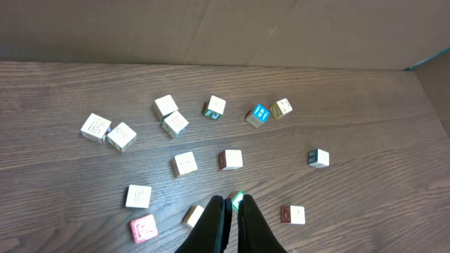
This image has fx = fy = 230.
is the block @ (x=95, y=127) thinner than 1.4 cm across No.
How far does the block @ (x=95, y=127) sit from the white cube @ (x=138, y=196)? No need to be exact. 12 cm.
